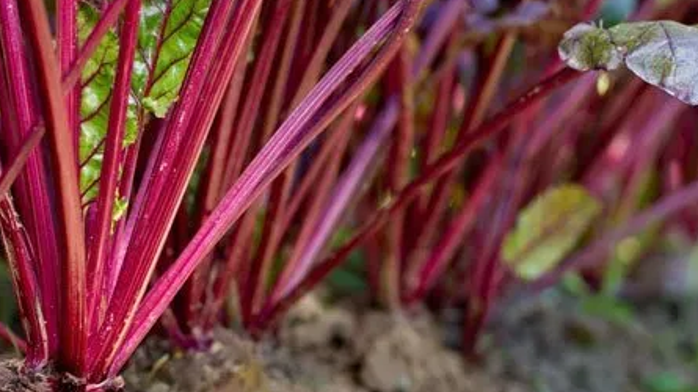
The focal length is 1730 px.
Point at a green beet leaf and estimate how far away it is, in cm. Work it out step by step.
Location: (549, 229)
Opposite edges: (510, 268), (587, 192)
Apparent size = √((587 − 510)² + (268 − 192)²) = 108 px
Physical size ≈ 6.0 cm
Depth = focal length × physical size / apparent size = 1730 × 6.0 / 108 = 96.1 cm
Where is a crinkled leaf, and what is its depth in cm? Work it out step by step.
Location: (98, 104)
Opposite edges: (93, 198), (98, 11)
Apparent size = √((98 − 93)² + (198 − 11)²) = 187 px
Physical size ≈ 7.3 cm
Depth = focal length × physical size / apparent size = 1730 × 7.3 / 187 = 67.5 cm
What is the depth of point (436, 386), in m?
0.919
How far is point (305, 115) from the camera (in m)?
0.691
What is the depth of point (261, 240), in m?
0.794
